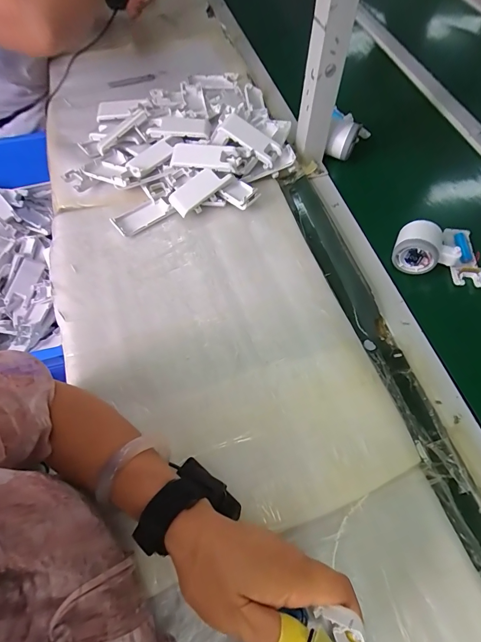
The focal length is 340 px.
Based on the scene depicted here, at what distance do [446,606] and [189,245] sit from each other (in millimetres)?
500

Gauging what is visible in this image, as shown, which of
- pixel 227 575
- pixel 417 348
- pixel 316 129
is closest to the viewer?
pixel 227 575

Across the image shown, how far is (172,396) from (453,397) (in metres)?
0.33

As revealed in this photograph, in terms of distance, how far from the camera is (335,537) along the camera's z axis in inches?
12.73

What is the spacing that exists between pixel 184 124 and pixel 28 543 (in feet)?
1.93

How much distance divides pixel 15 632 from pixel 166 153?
1.836ft

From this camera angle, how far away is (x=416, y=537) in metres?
0.32

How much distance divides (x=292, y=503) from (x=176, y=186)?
0.46 metres

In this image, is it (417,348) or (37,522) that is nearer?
(37,522)

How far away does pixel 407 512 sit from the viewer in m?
0.33

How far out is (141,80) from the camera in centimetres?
68.4

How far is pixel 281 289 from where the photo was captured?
1.511 feet

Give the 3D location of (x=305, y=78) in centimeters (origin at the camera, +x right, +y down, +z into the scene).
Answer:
(9.6, -35.2, 50.0)

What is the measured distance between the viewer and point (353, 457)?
1.155 ft

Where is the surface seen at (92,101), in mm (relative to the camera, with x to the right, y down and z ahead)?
(-266, -392, 623)

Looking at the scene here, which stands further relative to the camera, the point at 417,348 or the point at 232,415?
the point at 417,348

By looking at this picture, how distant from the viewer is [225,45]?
29.44 inches

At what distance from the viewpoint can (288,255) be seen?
0.49 metres

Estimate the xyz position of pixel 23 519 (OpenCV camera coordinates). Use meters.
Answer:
(-0.142, 0.131, 0.218)

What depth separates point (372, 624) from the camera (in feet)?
0.96

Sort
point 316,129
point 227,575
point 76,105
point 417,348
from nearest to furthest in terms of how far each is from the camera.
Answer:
point 227,575
point 417,348
point 316,129
point 76,105

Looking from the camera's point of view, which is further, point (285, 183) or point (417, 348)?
point (285, 183)

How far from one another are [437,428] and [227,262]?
1.109ft
